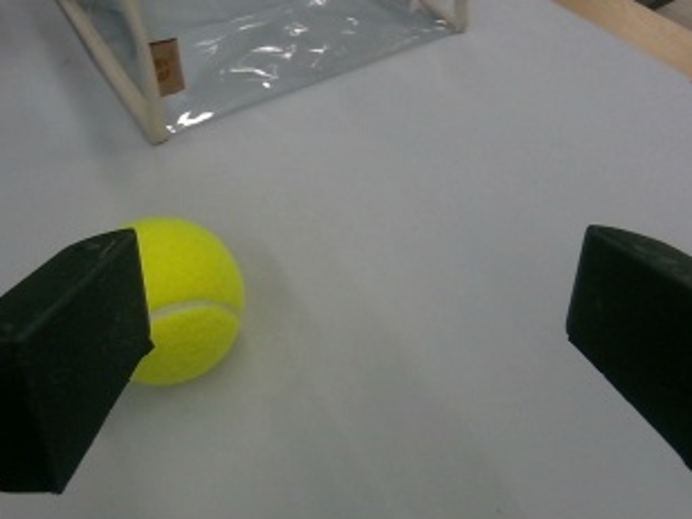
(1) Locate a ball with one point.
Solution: (185, 299)
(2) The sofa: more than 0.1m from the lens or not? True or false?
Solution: not in frame
